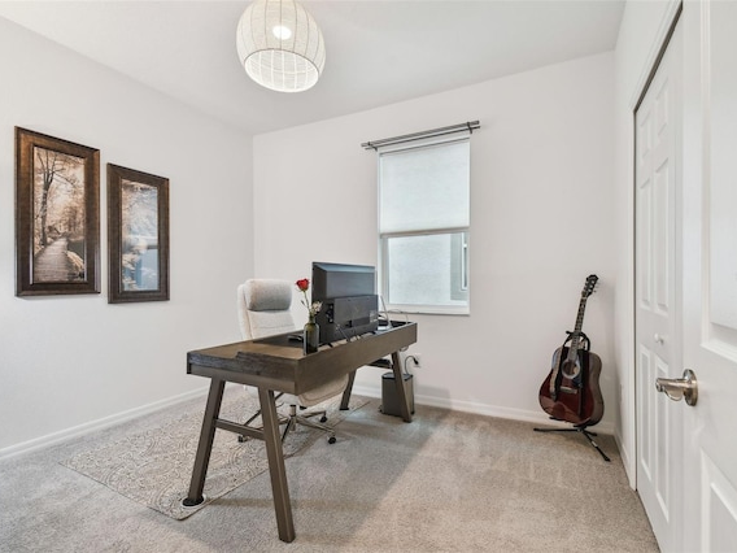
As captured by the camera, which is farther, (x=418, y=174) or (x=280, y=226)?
(x=280, y=226)

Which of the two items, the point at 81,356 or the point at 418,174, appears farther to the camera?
the point at 418,174

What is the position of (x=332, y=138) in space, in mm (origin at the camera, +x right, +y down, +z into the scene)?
(-369, -1421, 3690)

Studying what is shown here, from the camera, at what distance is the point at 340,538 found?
158 centimetres

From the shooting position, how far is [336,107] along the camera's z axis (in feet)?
11.3

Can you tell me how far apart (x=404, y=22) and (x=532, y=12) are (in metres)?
0.79

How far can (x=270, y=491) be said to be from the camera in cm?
193

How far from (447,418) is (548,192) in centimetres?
196

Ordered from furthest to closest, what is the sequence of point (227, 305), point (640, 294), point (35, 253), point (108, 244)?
1. point (227, 305)
2. point (108, 244)
3. point (35, 253)
4. point (640, 294)

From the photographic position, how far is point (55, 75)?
2.53 m

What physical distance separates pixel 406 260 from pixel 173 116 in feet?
8.33

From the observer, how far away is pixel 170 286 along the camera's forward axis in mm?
3301

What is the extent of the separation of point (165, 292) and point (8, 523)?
187 cm

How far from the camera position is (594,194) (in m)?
2.65

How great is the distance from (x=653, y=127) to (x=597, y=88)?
130 cm

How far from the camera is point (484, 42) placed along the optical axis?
2515mm

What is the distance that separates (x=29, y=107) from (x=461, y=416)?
3854mm

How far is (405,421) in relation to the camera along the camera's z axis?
111 inches

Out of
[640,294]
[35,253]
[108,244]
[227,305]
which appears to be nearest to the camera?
[640,294]

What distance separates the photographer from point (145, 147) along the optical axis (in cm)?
310

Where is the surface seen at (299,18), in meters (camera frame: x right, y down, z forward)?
(-0.35, -1.28, 1.78)

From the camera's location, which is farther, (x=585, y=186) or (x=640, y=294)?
(x=585, y=186)

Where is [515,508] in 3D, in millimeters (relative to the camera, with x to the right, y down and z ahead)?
(729, 1148, 1785)
